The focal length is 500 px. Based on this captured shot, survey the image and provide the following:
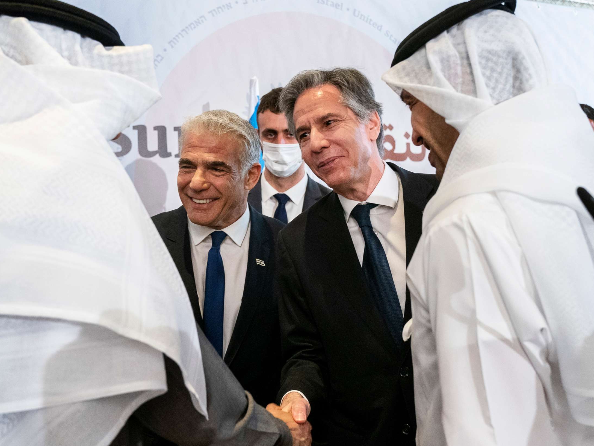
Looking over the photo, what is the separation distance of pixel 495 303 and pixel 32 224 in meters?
1.04

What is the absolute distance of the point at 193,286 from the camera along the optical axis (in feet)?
8.27

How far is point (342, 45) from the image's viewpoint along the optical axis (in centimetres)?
385

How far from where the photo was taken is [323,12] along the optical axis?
12.5ft

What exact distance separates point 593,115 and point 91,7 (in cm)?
340

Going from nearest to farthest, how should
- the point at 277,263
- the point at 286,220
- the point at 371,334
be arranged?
1. the point at 371,334
2. the point at 277,263
3. the point at 286,220

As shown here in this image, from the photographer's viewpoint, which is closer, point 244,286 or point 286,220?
point 244,286

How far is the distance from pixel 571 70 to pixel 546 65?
340 centimetres

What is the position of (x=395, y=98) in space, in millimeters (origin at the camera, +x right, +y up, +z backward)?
(786, 988, -3973)

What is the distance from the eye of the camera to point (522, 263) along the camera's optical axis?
1174mm

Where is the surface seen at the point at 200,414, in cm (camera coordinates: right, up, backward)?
(-26, -51, -134)

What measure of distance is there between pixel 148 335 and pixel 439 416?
2.91 ft

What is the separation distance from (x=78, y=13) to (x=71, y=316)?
0.85 m

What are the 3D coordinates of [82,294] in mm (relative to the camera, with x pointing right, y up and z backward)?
(-436, -145, -1029)

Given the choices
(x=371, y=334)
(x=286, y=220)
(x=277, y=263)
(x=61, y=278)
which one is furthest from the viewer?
(x=286, y=220)

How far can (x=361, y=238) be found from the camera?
2.32m

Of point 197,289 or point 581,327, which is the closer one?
point 581,327

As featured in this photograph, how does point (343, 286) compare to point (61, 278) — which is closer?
point (61, 278)

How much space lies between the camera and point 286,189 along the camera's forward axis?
12.1 feet

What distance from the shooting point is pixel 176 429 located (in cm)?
137

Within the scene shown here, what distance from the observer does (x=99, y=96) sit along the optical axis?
1.27 metres

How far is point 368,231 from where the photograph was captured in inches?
88.3

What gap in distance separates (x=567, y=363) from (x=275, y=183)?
2744 millimetres
